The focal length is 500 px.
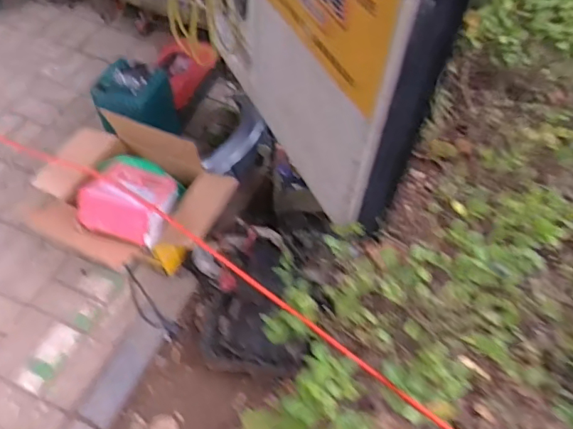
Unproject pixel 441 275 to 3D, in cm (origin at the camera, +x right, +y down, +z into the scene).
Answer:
(33.0, 13.0, 107.1)

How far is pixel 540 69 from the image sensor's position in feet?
4.632

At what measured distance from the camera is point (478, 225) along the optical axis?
115.7 cm

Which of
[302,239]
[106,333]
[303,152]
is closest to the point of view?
[303,152]

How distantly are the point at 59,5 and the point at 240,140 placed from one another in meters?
1.228

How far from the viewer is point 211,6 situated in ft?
4.436

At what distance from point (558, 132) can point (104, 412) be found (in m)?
1.389

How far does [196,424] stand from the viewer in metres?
1.297

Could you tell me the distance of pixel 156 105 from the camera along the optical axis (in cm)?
151.2

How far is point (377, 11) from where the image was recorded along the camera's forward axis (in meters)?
0.779

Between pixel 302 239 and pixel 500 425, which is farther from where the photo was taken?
pixel 302 239

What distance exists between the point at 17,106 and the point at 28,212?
0.501 metres

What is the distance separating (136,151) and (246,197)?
0.371 m

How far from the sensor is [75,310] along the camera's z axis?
4.616 ft

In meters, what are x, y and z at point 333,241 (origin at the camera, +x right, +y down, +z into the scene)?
(0.100, 0.059, 1.081)

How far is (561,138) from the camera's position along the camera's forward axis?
4.378 feet

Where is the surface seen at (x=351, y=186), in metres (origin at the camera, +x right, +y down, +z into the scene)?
(0.143, -0.062, 1.104)

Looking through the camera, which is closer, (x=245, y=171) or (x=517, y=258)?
(x=517, y=258)

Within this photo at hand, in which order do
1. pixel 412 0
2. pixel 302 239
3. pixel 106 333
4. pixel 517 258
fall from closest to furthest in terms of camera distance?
pixel 412 0 < pixel 517 258 < pixel 106 333 < pixel 302 239

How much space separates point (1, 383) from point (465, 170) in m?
1.337

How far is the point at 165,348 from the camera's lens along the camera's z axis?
1.389 m

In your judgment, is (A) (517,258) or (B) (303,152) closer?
(A) (517,258)

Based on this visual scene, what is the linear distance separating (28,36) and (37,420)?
1461 millimetres
